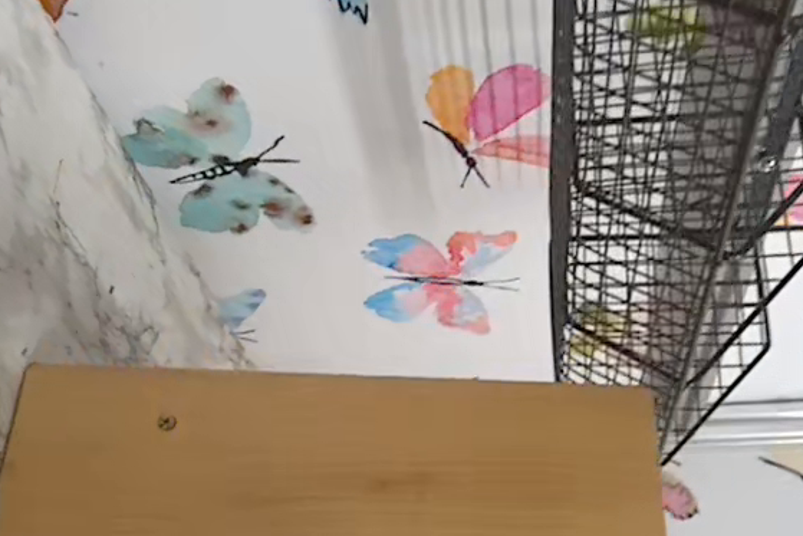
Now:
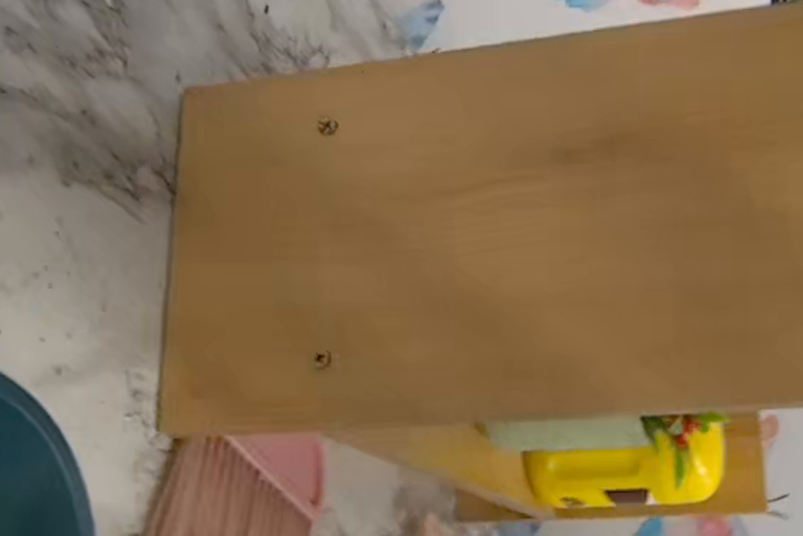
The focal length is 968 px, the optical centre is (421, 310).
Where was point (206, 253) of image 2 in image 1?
[25, 528]
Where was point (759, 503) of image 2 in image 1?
out of view
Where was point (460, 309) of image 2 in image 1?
out of view
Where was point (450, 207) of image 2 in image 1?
[271, 516]
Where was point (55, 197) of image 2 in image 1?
out of view
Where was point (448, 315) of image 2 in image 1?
out of view
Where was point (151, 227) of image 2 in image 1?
out of view
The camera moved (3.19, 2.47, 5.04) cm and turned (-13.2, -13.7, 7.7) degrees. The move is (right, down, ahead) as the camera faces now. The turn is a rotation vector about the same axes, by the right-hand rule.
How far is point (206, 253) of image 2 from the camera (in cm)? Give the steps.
In image 1: (25, 528)
Lens distortion: small, but non-square pixels can throw off triangulation
Depth ~ 41.6 cm
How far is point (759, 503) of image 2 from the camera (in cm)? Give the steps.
In image 1: out of view, so can't triangulate
Depth ~ 65.4 cm
